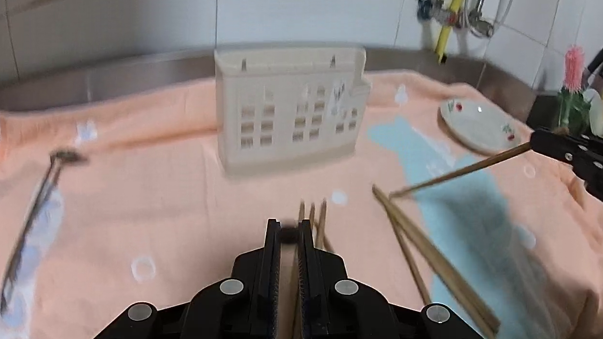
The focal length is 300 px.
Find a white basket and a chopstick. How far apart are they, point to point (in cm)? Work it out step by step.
White basket: at (290, 108), depth ≈ 32.4 cm
Chopstick: at (488, 323), depth ≈ 21.6 cm
Offset in the image plane ≈ 30.3 cm
Depth offset = 32.4 - 21.6 = 10.8 cm
Total distance = √(offset in the image plane² + depth offset²) = √(30.3² + 10.8²) = 32.2 cm
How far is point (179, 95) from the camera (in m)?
0.395
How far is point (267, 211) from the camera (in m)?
0.324
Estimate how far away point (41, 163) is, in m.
0.308
